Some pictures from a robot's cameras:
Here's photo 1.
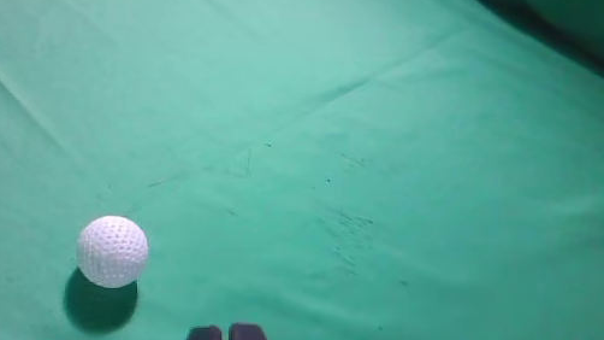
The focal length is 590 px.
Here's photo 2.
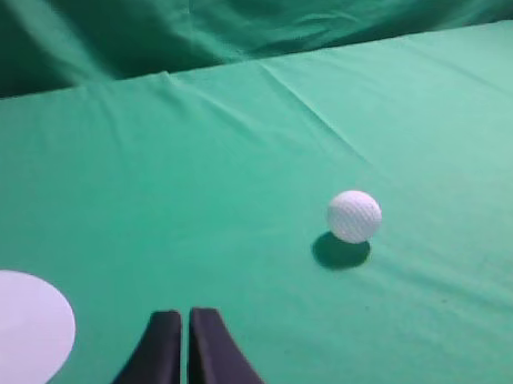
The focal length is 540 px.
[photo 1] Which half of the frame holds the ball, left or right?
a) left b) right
a
